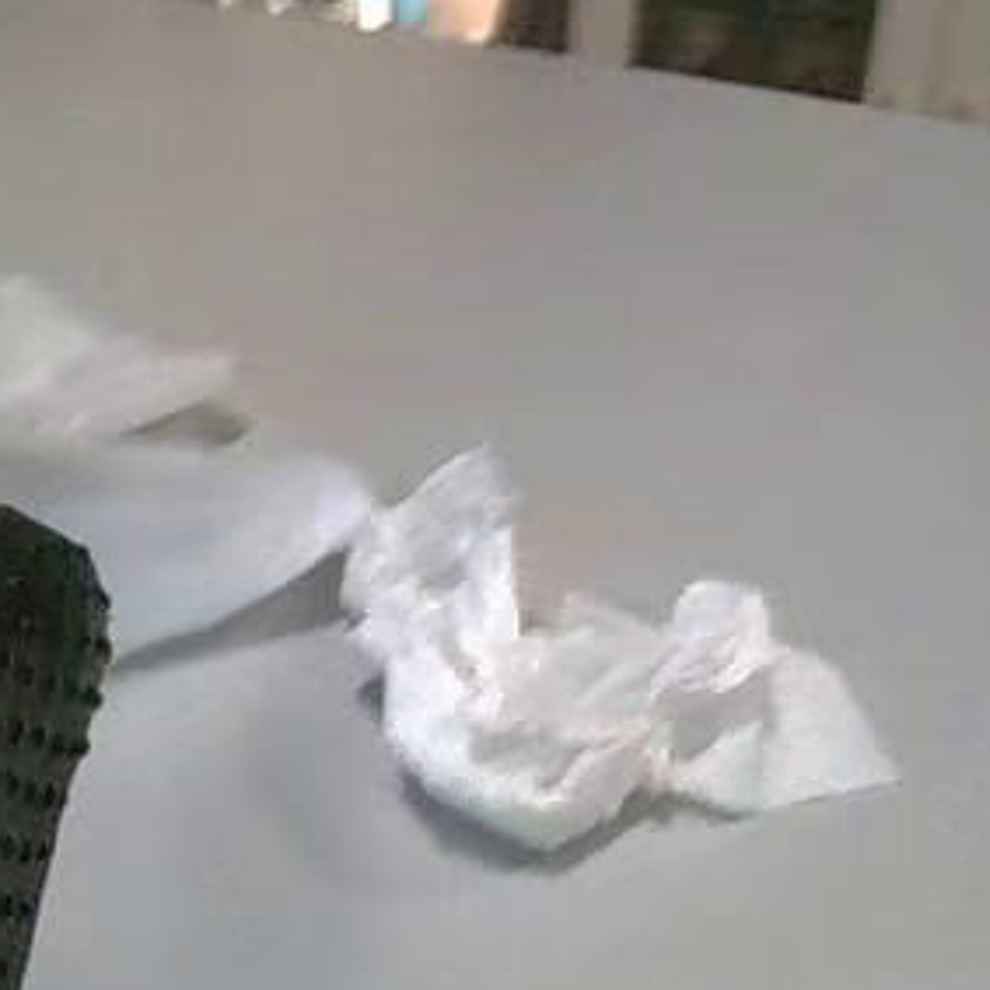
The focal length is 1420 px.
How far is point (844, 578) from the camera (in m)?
0.283
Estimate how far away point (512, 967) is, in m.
0.195
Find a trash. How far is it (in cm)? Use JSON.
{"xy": [596, 711], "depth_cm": 22.1}
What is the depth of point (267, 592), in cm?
27.0
